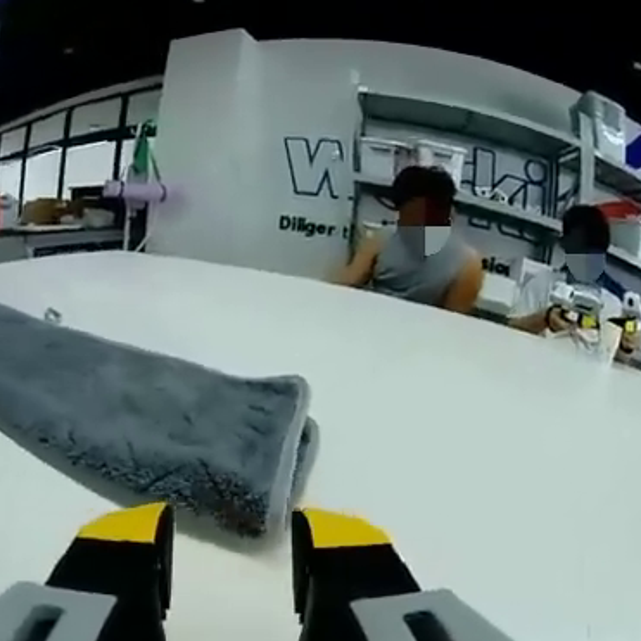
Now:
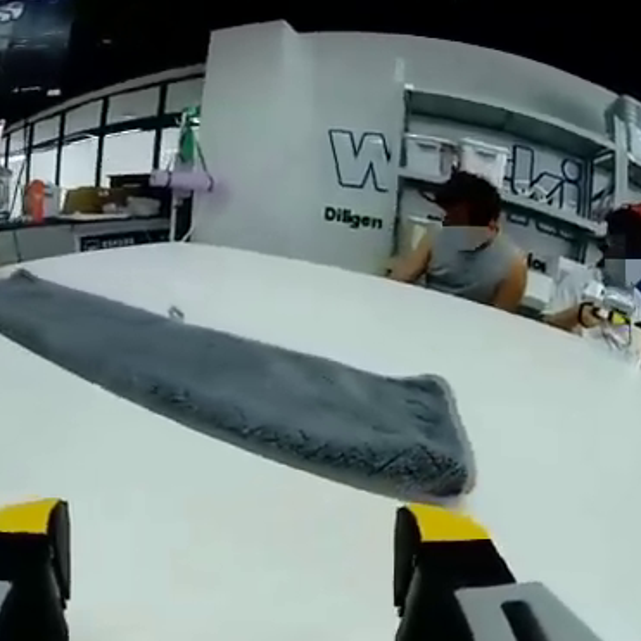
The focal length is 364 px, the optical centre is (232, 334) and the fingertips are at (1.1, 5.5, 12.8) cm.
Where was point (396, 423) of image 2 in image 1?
[207, 432]
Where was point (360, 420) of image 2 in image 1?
[157, 427]
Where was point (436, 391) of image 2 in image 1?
[291, 395]
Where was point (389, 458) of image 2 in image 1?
[156, 476]
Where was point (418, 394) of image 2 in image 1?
[269, 399]
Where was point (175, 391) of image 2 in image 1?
out of view
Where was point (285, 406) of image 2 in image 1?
[85, 408]
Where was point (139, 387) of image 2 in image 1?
out of view
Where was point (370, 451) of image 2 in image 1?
[140, 464]
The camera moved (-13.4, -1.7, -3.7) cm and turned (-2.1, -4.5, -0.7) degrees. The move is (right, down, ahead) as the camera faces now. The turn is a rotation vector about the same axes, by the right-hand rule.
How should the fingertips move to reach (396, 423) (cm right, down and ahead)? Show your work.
Match in image 1: (207, 432)
Lens distortion: too large to triangulate
Depth by eye ≈ 27.6 cm
Right of the camera ≈ 13.6 cm
Down from the camera ≈ 7.4 cm
From the fingertips = (right, down, depth) - fingertips = (13.6, 7.4, 27.6) - (1.1, 5.5, 12.8) = (12.5, 1.9, 14.8) cm
Is that point where the fingertips would close? no
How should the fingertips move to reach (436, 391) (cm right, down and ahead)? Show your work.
Match in image 1: (291, 395)
Lens distortion: too large to triangulate
Depth by eye ≈ 31.3 cm
Right of the camera ≈ 19.8 cm
Down from the camera ≈ 5.5 cm
From the fingertips = (right, down, depth) - fingertips = (19.8, 5.5, 31.3) - (1.1, 5.5, 12.8) = (18.7, 0.0, 18.5) cm
Is that point where the fingertips would close? no
